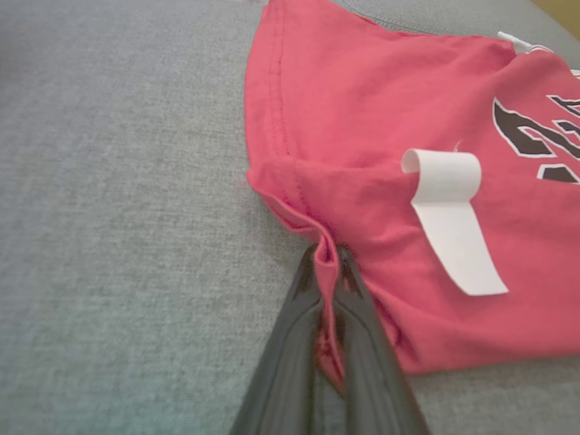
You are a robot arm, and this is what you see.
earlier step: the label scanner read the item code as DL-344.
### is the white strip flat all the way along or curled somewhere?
it's curled over at its top end.

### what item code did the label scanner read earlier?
the scanner read the item code as DL-344.

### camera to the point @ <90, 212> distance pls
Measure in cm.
Its depth is about 9.9 centimeters.

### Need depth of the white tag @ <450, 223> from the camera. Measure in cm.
Depth: 9.9 centimeters.

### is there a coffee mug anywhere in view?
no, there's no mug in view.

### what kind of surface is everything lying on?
a grey fabric surface

